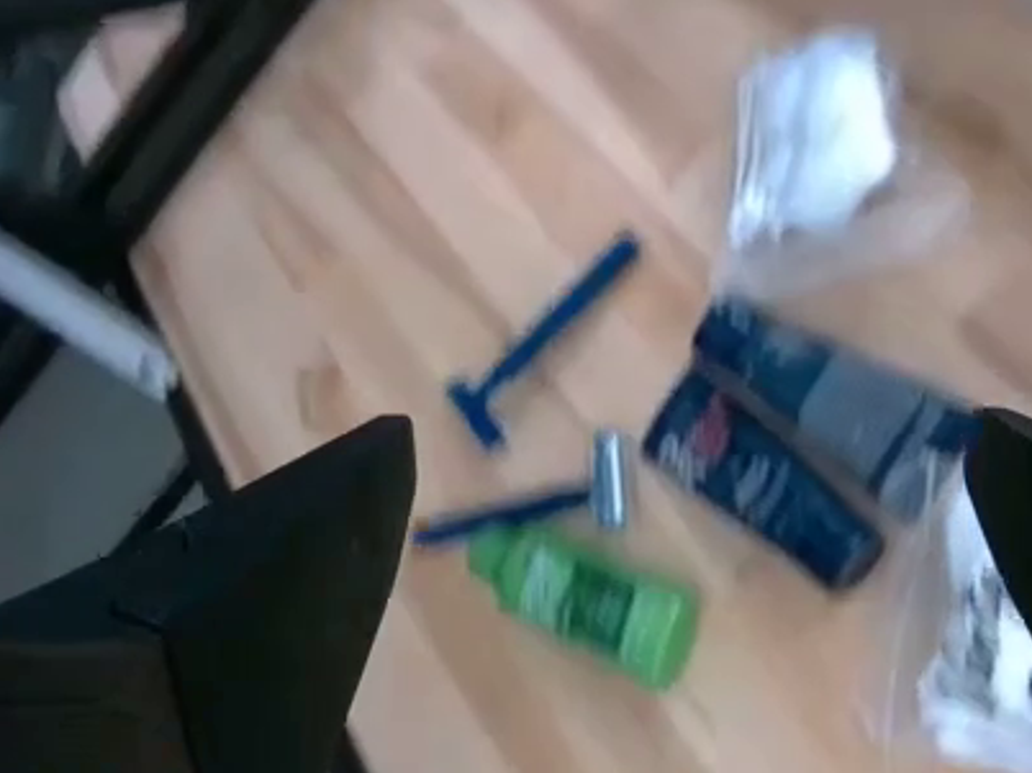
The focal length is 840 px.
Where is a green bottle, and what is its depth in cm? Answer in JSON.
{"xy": [614, 607], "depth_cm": 31.0}
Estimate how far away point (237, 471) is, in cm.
45.9
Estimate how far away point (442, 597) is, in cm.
37.9
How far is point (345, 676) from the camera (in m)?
0.087
